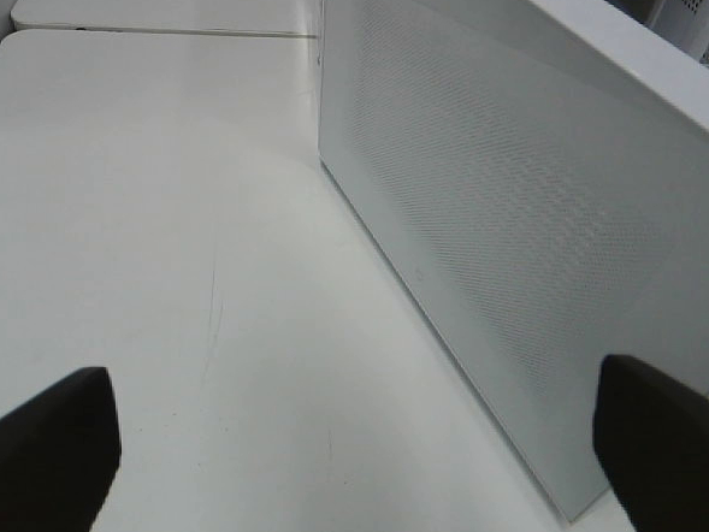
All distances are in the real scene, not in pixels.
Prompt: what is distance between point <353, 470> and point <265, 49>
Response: 48.4 cm

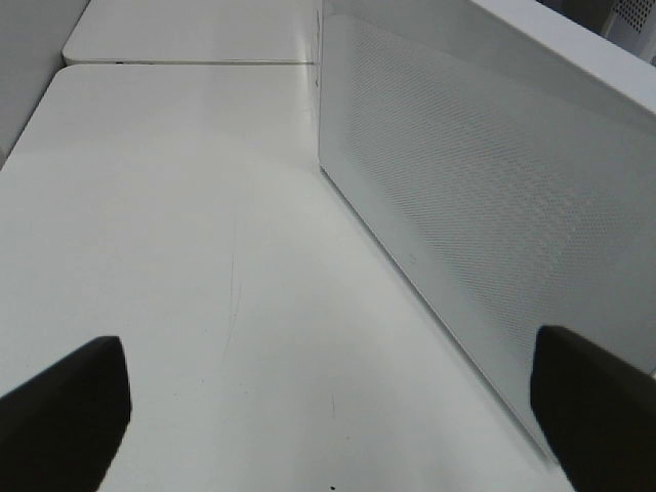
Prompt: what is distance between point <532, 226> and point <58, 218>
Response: 43.1 cm

